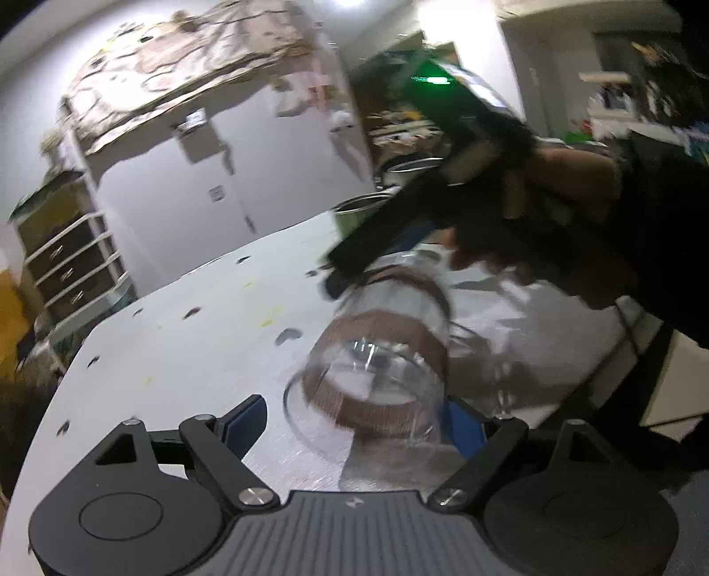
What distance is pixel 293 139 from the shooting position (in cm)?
115.3

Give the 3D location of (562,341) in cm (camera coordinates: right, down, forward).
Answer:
(14.7, 1.3, 20.0)

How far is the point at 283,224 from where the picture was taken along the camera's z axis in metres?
1.28

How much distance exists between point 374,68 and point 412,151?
78.08 inches

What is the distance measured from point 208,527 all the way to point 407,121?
3.15 metres

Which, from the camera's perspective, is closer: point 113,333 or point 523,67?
point 113,333

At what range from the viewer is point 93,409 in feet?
0.97

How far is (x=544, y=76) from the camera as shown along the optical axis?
1321mm

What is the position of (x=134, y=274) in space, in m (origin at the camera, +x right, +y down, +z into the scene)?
(-0.878, -0.196, 1.097)

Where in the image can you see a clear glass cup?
(377, 377)

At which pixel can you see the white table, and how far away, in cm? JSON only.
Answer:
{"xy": [200, 337], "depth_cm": 36.7}

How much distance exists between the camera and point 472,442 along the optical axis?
0.11 metres

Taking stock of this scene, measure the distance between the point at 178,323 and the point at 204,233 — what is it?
0.88 meters

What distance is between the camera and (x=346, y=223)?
347mm

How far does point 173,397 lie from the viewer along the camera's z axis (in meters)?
0.28

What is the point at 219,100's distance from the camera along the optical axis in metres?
0.97

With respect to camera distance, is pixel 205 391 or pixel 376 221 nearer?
pixel 376 221

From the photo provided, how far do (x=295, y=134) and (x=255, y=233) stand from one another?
437 mm

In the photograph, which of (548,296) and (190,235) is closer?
(548,296)
